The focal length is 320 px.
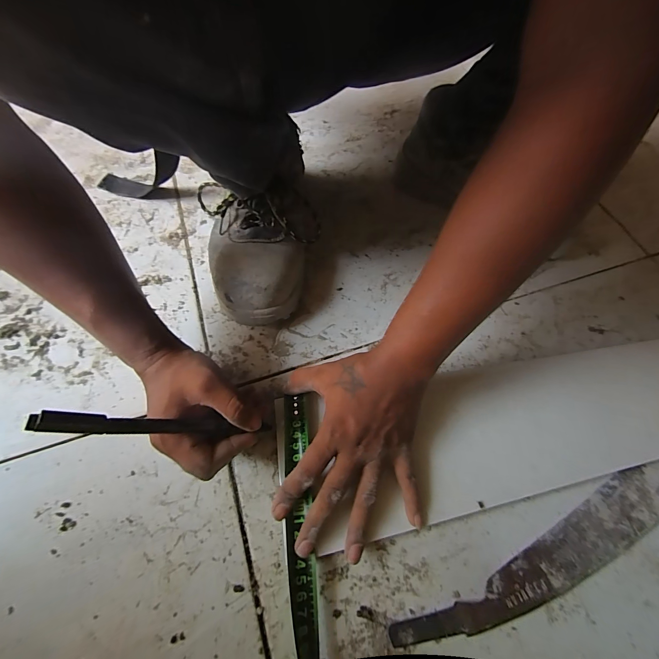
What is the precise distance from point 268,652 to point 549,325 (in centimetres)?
42.2

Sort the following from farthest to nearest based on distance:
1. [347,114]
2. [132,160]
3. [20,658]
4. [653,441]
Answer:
[347,114] > [132,160] > [653,441] > [20,658]

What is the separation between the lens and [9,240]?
232 millimetres

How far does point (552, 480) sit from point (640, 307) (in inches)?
10.85

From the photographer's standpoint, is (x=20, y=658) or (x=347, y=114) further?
(x=347, y=114)

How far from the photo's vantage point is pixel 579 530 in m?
0.276

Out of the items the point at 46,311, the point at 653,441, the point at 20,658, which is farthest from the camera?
the point at 46,311

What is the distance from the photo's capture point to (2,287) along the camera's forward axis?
0.396 metres

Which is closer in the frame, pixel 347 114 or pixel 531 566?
pixel 531 566

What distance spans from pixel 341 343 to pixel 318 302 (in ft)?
0.193

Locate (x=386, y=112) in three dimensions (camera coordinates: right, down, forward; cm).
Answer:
(10.8, -40.4, 59.0)

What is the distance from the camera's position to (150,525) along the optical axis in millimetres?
286

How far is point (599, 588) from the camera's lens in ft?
0.850

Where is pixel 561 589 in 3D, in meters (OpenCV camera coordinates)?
(0.193, 0.215, 0.257)

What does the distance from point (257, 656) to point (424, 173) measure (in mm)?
531

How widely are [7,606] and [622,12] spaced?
1.754ft

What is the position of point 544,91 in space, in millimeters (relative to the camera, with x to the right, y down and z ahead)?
(111, -123, 158)

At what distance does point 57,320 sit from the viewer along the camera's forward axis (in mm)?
379

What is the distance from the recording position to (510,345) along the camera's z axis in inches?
14.36

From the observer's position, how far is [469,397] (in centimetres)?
32.8

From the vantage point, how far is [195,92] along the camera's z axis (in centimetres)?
18.0

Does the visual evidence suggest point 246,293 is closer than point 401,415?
No

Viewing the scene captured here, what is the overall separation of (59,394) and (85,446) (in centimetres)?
6.4
